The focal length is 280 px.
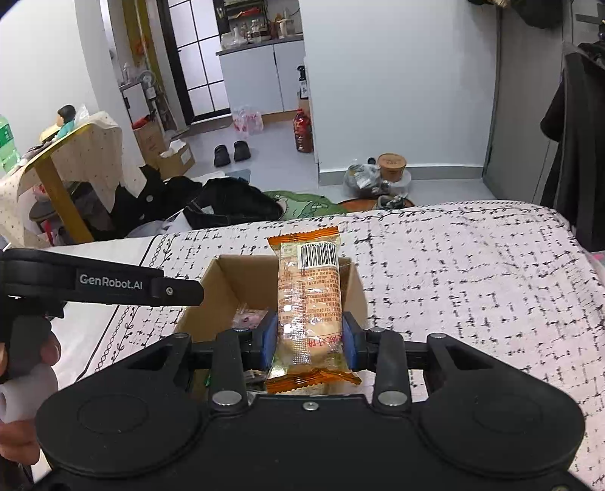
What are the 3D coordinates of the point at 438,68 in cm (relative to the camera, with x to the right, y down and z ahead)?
(59.5, -83.7, 102.2)

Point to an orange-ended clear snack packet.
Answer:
(308, 298)

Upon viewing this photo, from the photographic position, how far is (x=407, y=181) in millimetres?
1273

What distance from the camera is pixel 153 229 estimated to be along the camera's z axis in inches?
46.63

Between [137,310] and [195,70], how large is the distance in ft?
10.054

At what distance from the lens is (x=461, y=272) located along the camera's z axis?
34.4 cm

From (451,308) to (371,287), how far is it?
10.8 centimetres

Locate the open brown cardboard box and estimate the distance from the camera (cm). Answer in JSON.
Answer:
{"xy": [226, 279], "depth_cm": 31.6}

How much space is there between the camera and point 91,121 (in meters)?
0.574

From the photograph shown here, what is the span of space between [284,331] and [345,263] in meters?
0.142

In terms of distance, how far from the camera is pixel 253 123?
7.133ft

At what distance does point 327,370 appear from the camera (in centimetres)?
12.2

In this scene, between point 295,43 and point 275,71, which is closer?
point 295,43

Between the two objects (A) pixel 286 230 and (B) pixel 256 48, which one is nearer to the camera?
(A) pixel 286 230

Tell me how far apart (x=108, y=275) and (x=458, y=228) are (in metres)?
0.432

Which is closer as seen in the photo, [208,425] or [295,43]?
[208,425]

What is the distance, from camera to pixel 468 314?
0.297 metres

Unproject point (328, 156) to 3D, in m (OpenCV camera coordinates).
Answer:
(0.088, -0.471, 1.404)

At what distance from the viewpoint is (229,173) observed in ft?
5.605
